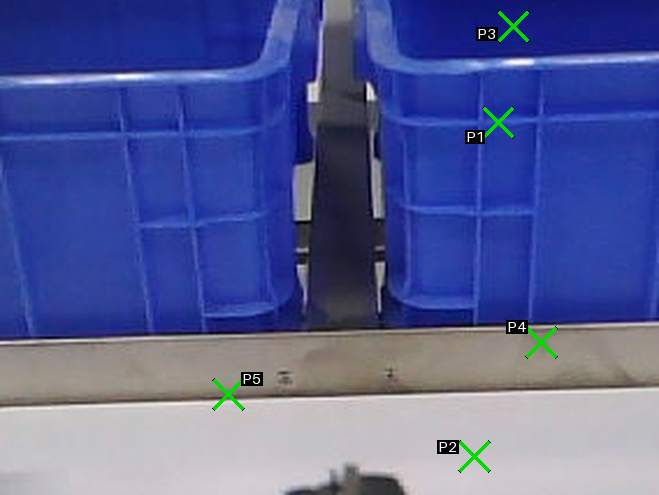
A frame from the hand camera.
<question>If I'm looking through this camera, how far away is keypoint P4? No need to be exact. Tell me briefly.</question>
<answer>Roughly 596 mm from the viewpoint.</answer>
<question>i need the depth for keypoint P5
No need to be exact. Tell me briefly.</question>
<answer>611 mm, roughly.</answer>
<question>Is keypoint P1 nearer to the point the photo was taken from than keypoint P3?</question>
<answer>yes</answer>
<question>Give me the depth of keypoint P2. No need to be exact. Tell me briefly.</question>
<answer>About 538 mm.</answer>
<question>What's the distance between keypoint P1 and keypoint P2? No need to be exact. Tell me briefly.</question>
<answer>About 159 mm apart.</answer>
